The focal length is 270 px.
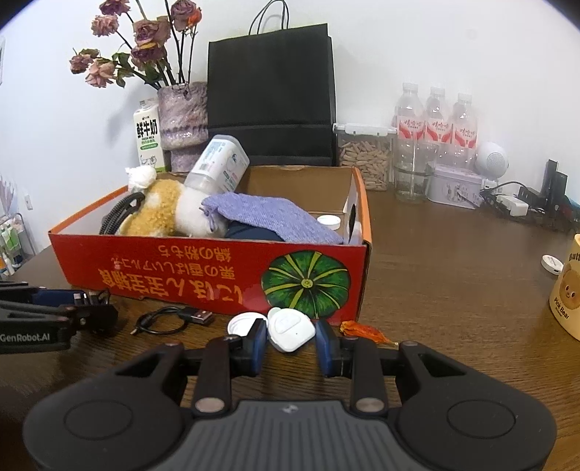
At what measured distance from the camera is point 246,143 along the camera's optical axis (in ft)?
1.709

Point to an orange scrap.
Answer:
[359,330]

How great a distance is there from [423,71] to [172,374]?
649 millimetres

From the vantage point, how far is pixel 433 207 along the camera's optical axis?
0.428 m

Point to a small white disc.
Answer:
(550, 263)

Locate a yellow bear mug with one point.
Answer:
(569, 293)

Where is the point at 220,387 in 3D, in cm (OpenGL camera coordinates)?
(-1.8, -3.8, -6.0)

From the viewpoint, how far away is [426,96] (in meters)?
0.480

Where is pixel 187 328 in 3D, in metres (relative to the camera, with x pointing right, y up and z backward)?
(-0.081, -0.072, -0.194)

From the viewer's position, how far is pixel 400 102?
19.23 inches

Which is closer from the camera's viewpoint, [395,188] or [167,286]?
[167,286]

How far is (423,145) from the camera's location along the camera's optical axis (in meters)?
0.463

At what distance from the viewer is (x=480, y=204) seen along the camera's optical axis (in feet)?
1.476

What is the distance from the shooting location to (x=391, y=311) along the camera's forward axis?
205 millimetres

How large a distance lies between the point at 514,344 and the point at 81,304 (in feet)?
1.154

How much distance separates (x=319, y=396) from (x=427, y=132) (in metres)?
0.523

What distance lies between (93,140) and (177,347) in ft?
3.277

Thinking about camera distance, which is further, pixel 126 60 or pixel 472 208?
pixel 126 60

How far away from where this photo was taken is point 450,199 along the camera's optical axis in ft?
1.444

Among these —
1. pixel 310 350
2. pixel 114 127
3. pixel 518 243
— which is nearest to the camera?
pixel 310 350
